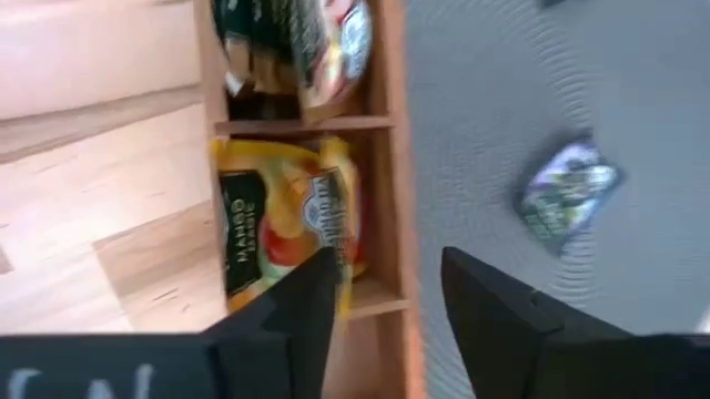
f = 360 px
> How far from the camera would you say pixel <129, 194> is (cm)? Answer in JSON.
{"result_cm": 16.2}
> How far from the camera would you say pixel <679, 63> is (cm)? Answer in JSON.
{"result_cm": 27.2}
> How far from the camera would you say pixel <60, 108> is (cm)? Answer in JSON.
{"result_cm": 15.2}
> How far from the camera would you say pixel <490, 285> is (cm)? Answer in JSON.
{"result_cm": 7.8}
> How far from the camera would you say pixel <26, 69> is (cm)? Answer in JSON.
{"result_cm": 14.8}
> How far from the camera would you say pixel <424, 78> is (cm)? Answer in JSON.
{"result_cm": 20.4}
